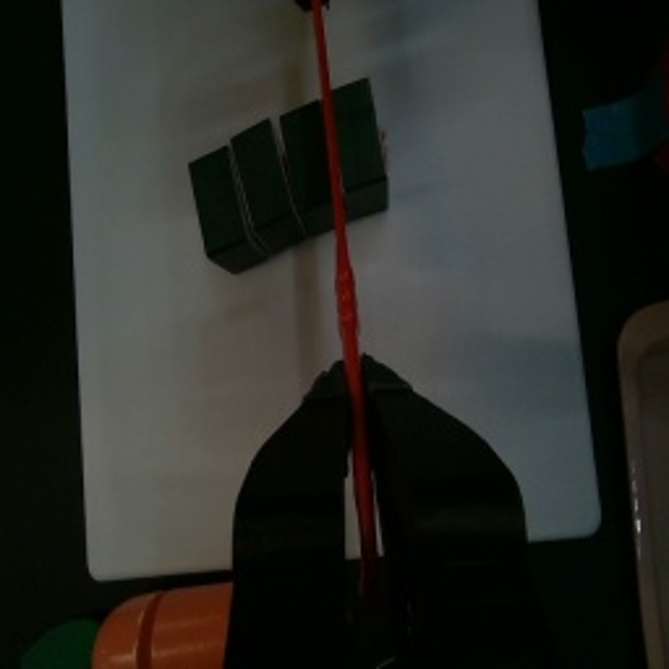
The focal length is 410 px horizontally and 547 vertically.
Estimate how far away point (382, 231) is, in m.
0.214
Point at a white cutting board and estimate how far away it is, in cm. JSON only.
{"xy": [186, 367], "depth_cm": 22.6}
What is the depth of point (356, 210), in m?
0.201
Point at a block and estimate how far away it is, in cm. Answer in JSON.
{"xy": [228, 241], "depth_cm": 18.6}
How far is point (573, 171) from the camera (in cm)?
20.1
